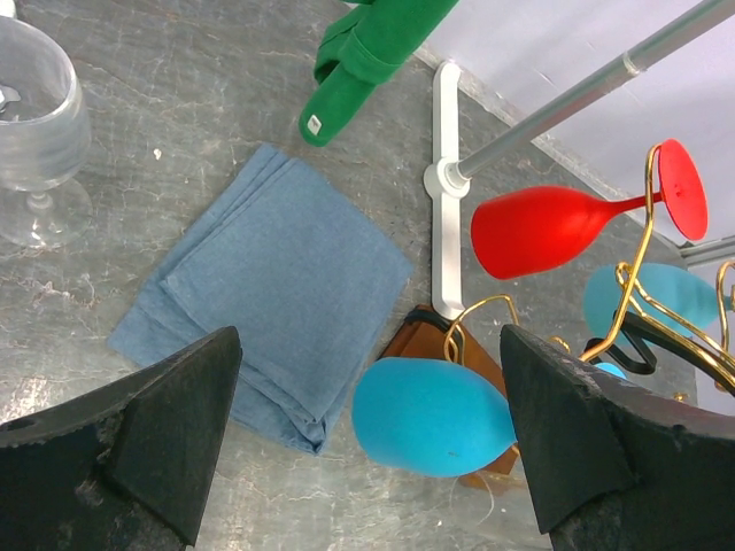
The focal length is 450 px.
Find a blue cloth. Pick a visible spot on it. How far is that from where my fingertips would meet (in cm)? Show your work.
Where the fingertips would meet: pixel (367, 332), depth ≈ 14.9 cm
Blue cloth: pixel (281, 263), depth ≈ 43.0 cm
Ahead = object depth − fingertip depth = 43.0 − 14.9 = 28.1 cm
Right of the fingertips ≈ -8.6 cm
Down from the fingertips ≈ -3.0 cm
Straight-line distance = √(ahead² + right² + down²) = √(28.1² + (-8.6)² + (-3.0)²) = 29.5 cm
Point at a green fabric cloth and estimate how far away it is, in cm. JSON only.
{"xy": [365, 46], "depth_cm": 31.2}
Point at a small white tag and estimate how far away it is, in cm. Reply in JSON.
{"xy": [315, 125], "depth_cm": 38.8}
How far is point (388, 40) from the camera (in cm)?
30.2
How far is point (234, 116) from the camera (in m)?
0.461
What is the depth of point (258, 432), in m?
0.386
